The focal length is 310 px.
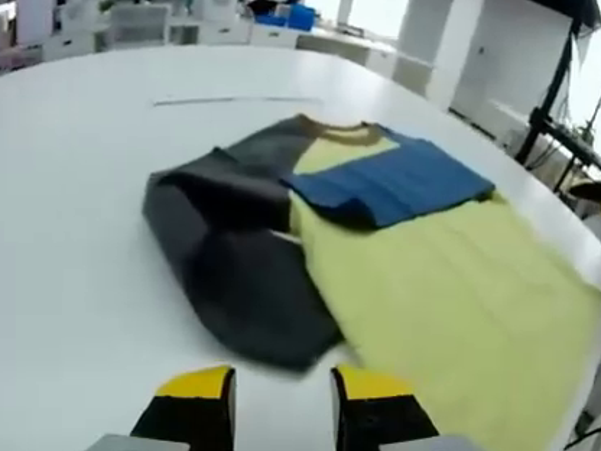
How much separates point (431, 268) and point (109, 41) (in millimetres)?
2274

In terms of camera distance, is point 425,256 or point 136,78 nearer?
point 425,256

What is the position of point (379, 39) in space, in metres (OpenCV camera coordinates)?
(1.389, -3.196, 4.474)

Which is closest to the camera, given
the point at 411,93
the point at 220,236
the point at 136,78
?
the point at 220,236

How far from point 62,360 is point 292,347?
5.01 inches

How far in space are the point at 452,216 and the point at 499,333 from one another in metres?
0.146

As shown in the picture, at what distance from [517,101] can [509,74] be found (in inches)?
17.30

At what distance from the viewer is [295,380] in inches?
5.66

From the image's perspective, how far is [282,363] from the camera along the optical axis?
148 millimetres

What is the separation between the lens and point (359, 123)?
18.01 inches

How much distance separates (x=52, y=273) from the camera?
151 millimetres

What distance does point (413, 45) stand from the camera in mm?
3660

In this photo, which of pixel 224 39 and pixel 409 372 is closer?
pixel 409 372

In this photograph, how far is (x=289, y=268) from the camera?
19.2 cm

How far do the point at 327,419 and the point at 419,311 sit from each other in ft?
0.329

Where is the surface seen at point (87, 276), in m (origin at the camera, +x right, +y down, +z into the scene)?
(-0.134, 0.031, 0.158)

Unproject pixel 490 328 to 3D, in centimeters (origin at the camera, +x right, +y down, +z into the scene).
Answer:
(14.8, 7.7, 19.4)

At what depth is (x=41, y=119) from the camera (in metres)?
0.308

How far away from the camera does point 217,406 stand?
7.7 cm

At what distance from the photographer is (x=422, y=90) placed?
368.1 cm

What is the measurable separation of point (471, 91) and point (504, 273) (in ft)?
16.605

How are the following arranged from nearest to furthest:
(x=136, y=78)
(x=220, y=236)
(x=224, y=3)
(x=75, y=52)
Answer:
1. (x=220, y=236)
2. (x=136, y=78)
3. (x=75, y=52)
4. (x=224, y=3)

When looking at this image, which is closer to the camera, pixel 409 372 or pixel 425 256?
pixel 409 372
